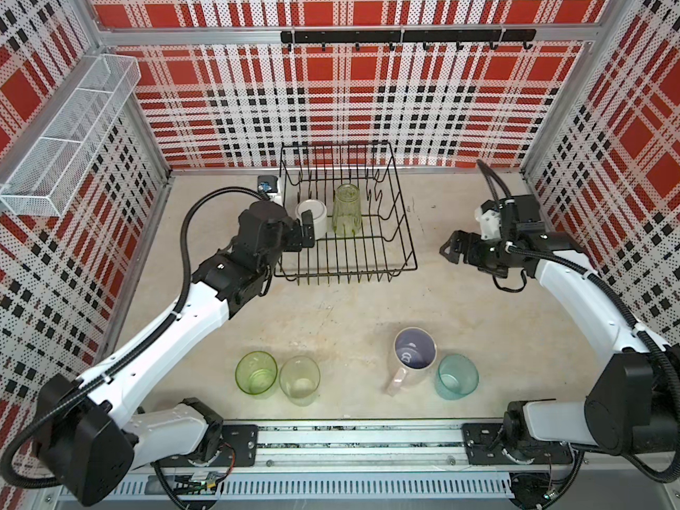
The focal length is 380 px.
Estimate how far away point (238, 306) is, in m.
0.55
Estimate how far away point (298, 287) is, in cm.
95.6
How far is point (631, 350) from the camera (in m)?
0.43
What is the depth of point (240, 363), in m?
0.77
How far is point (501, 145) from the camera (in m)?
1.22
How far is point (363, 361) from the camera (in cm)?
85.7
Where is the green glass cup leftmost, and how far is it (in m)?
(256, 372), 0.831 m
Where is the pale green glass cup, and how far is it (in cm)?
(299, 370), 73.9 cm
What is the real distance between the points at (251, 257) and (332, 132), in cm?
69.9
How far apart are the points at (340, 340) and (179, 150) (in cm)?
77.2
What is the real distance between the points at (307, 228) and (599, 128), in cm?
78.5
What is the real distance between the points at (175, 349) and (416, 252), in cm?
58.7
